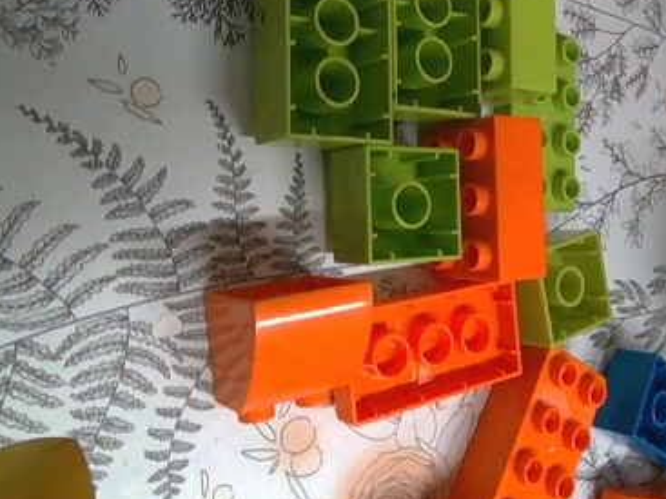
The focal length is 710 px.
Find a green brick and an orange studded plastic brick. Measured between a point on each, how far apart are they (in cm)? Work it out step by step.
Green brick: pixel (322, 77), depth ≈ 18.8 cm
Orange studded plastic brick: pixel (443, 342), depth ≈ 21.4 cm
Difference across the image ≈ 8.2 cm
Depth difference = 21.4 - 18.8 = 2.6 cm
Straight-line distance = √(difference across the image² + depth difference²) = √(8.2² + 2.6²) = 8.6 cm
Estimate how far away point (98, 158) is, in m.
0.167
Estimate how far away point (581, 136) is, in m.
0.270
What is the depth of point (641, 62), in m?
0.295
